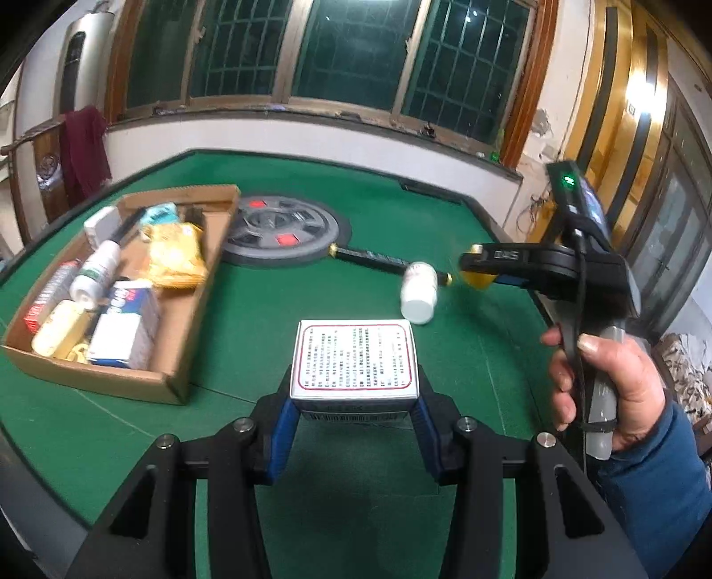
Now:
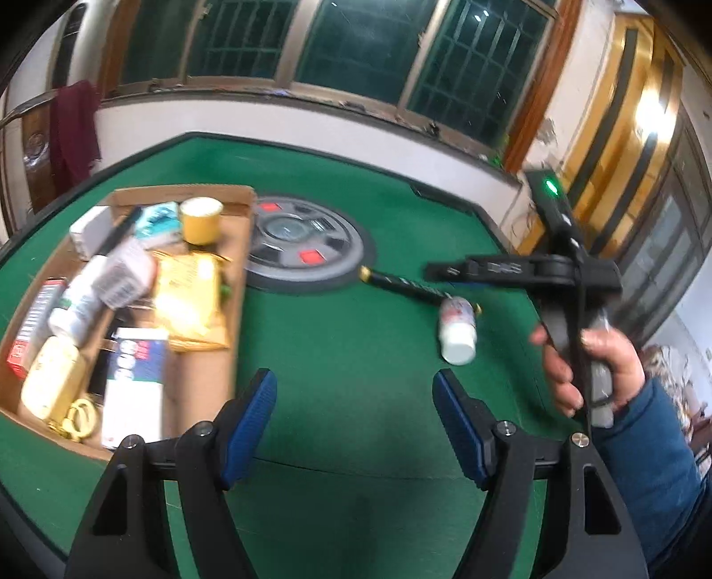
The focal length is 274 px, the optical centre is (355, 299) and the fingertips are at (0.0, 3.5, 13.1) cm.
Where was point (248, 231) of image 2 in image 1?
[231, 221]
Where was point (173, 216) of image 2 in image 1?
[171, 212]
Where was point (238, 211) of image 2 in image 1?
[226, 207]
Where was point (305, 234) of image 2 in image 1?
[285, 223]
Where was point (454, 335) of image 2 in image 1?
[411, 293]
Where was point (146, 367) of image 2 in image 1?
[131, 305]
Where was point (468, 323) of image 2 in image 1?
[428, 283]
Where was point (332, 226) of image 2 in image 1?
[312, 216]
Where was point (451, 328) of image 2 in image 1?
[408, 287]
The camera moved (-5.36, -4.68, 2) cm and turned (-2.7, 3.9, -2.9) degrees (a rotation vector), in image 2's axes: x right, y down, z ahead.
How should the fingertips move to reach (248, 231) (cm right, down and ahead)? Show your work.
Same point in image 1: (231, 221)
Lens distortion: too large to triangulate
Depth ~ 24.4 cm
Right of the camera ~ -10.3 cm
Down from the camera ~ -6.5 cm
From the fingertips = (right, down, depth) - fingertips = (-10.3, -6.5, 24.4) - (0.0, 3.5, 13.1) = (-10.3, -10.0, 11.3) cm
Would the fingertips close on that exact spot? no
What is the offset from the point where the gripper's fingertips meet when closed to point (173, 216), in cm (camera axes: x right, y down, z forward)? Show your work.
Same point in image 1: (171, 212)
Lens distortion: too large to triangulate
Depth ~ 24.0 cm
Right of the camera ~ -19.8 cm
Down from the camera ~ -9.0 cm
From the fingertips = (right, down, depth) - fingertips = (-19.8, -9.0, 24.0) - (0.0, 3.5, 13.1) = (-19.8, -12.5, 10.9) cm
Would the fingertips close on that exact spot? no
